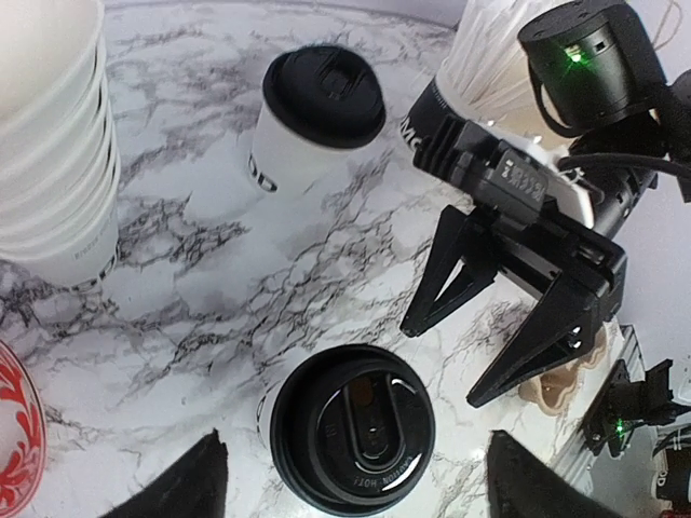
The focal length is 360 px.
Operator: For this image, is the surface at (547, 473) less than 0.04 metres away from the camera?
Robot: no
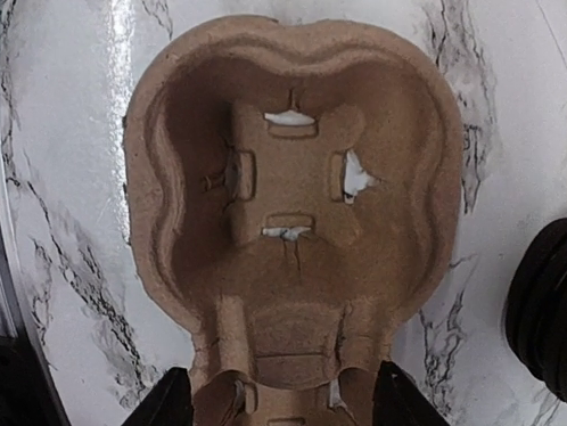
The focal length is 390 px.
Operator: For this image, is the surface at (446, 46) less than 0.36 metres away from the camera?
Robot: yes
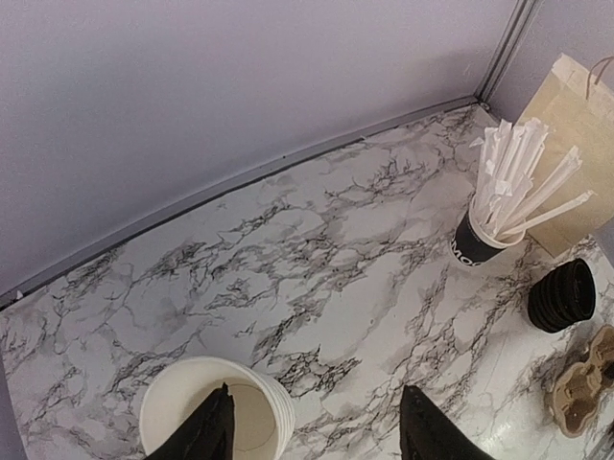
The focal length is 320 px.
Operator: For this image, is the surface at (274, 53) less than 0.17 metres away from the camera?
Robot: no
